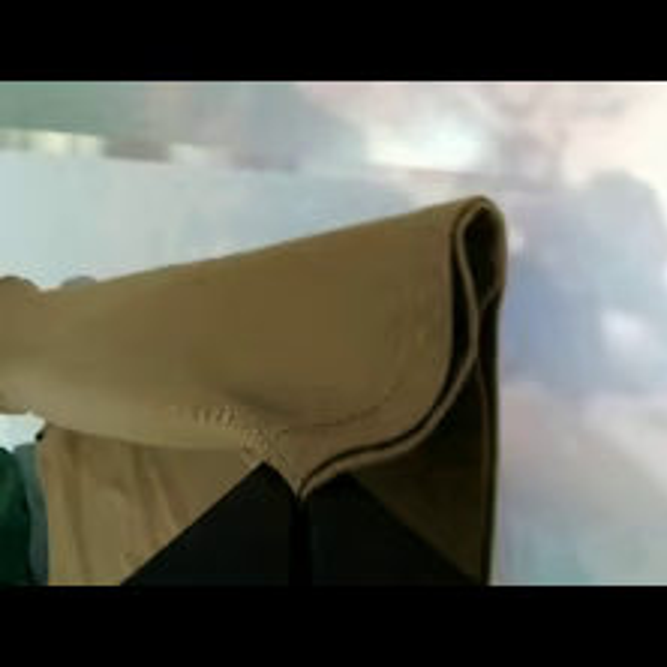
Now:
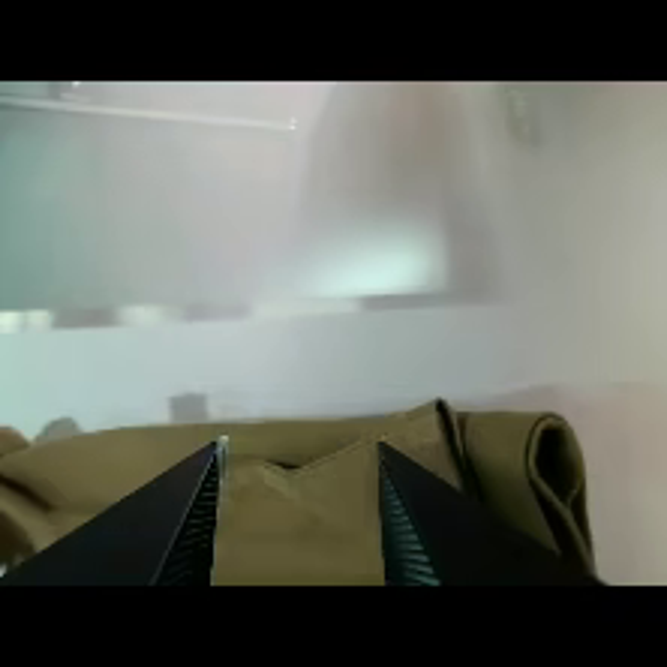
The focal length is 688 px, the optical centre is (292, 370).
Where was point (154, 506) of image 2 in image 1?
on the gripper
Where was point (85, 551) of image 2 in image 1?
on the gripper
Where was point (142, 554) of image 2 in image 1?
on the gripper
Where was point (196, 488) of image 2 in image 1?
on the gripper
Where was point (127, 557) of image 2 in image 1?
on the gripper
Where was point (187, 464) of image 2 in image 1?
on the gripper
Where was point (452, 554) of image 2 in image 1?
on the gripper
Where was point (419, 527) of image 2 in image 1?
on the gripper
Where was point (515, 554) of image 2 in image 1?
on the gripper
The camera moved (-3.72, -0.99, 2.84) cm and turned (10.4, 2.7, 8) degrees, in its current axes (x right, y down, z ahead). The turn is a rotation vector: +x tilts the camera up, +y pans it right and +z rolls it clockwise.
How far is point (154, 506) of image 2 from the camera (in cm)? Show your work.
Match in image 1: it moves with the camera, so can't triangulate
Depth ≈ 14.9 cm
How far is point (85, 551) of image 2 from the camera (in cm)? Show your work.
Match in image 1: it moves with the camera, so can't triangulate
Depth ≈ 12.9 cm
